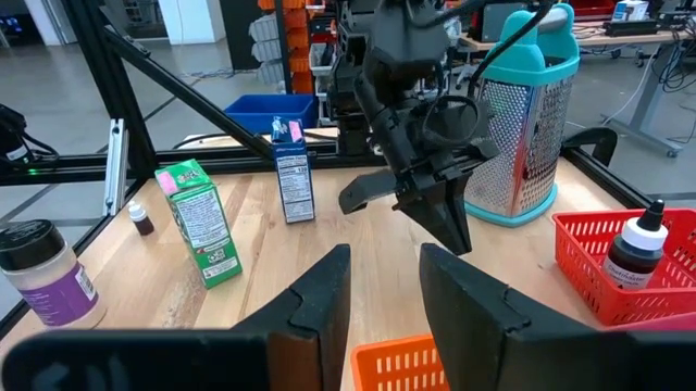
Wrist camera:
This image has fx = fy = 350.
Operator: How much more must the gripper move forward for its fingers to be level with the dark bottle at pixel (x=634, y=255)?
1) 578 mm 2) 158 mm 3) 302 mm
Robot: 2
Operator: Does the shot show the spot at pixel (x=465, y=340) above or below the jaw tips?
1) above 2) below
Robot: 2
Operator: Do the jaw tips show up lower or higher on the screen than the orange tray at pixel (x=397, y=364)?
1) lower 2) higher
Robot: 2
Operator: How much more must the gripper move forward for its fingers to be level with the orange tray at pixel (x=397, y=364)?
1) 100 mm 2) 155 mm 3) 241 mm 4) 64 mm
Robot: 1
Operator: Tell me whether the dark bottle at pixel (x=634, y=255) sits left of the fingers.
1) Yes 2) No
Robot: 2
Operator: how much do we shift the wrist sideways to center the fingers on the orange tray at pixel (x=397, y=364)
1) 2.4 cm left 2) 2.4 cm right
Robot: 2
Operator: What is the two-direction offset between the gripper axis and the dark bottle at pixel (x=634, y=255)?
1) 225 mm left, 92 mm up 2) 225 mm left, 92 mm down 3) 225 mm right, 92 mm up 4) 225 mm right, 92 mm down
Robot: 4
